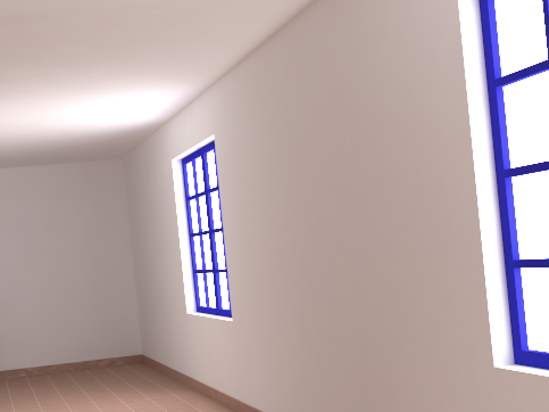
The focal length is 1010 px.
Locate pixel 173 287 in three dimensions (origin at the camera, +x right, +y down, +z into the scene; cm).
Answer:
(-99, 80, 984)

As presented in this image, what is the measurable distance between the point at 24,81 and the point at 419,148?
3.27 metres

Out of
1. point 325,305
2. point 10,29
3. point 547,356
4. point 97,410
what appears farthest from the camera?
point 97,410

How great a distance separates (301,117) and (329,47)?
599mm

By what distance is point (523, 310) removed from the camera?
385cm

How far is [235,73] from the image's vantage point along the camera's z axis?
22.9 ft

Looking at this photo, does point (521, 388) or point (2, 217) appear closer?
point (521, 388)

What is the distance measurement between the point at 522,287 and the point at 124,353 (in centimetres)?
880

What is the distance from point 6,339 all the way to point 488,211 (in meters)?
8.89

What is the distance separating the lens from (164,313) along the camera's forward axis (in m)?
10.4

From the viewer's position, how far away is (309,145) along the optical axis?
18.5 ft

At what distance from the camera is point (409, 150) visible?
14.5 feet

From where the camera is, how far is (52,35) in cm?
543

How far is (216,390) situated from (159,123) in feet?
8.60

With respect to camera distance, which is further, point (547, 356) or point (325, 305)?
point (325, 305)

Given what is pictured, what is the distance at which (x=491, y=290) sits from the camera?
388cm

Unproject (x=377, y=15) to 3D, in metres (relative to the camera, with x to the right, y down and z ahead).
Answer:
(0.46, -0.85, 4.63)

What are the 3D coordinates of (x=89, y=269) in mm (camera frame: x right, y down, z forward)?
(-2239, 761, 12036)

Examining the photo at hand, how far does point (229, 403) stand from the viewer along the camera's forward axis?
26.1 feet

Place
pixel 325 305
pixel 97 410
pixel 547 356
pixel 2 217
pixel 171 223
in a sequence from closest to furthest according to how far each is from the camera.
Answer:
pixel 547 356 < pixel 325 305 < pixel 97 410 < pixel 171 223 < pixel 2 217

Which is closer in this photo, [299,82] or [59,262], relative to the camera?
[299,82]

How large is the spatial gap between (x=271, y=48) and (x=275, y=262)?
1.34 m

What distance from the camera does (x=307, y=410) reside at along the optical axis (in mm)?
6076
